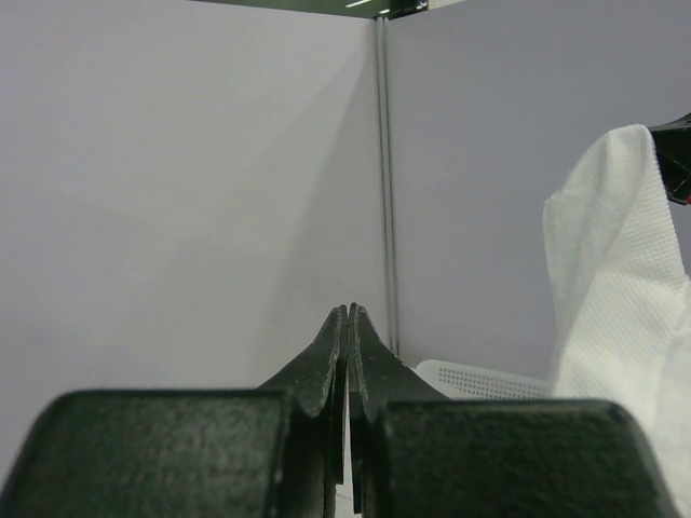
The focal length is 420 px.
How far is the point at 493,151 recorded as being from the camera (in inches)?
37.01

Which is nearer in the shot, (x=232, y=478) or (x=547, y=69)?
(x=232, y=478)

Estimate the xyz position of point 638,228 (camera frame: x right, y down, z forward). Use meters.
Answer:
(0.244, -0.027, 0.357)

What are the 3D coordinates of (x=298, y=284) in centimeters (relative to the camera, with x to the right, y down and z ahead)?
(-13.1, 5.8, 104.0)

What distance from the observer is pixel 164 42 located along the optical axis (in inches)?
28.18

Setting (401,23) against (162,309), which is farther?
(401,23)

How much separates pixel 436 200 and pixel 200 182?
0.575m

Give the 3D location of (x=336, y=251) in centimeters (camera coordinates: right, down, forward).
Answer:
(-4.1, -2.2, 110.7)

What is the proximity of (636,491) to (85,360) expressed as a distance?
0.869 m

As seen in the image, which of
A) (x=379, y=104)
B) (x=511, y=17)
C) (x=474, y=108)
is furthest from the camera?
(x=379, y=104)

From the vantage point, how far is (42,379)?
2.266ft

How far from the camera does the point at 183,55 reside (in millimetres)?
741

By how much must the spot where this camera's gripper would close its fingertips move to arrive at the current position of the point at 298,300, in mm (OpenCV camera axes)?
(-130, 81, 901)

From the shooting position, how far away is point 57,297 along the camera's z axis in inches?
26.83

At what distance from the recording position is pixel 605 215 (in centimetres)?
38.1

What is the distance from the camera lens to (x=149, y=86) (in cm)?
71.4

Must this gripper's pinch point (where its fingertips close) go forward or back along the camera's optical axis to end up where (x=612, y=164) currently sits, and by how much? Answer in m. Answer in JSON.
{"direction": "forward", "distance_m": 0.230}

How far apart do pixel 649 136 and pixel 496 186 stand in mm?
586

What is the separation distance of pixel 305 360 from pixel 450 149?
0.995m

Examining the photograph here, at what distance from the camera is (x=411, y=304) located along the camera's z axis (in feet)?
4.086

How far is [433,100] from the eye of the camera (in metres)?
1.012

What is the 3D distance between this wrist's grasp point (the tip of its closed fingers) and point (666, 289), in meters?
0.323

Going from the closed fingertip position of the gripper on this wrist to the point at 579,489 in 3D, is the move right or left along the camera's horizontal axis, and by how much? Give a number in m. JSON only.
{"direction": "right", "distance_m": 0.017}

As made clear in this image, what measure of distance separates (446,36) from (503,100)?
0.207 meters

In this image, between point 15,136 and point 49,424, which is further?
point 15,136

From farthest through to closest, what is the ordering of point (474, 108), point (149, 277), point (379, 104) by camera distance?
point (379, 104) > point (474, 108) > point (149, 277)

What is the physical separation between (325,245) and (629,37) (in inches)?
29.07
